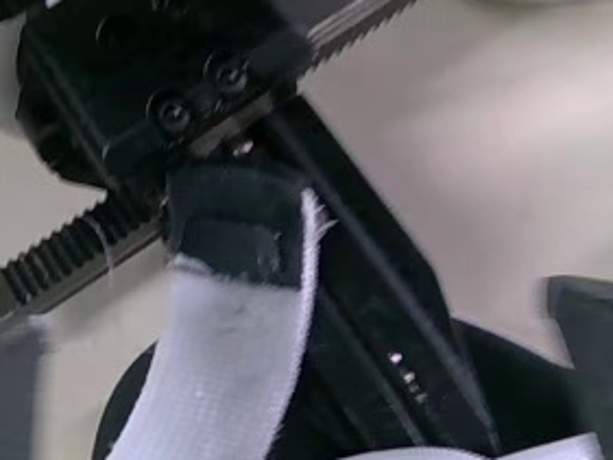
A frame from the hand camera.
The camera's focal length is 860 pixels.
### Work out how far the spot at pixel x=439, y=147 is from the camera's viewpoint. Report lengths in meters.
The spot at pixel x=439, y=147 sits about 0.175 m away.

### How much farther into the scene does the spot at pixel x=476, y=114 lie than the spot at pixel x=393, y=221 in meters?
My estimate is 0.052 m.

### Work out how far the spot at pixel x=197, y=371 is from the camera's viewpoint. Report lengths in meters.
Close to 0.106 m.

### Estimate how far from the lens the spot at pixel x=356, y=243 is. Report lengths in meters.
0.123 m.

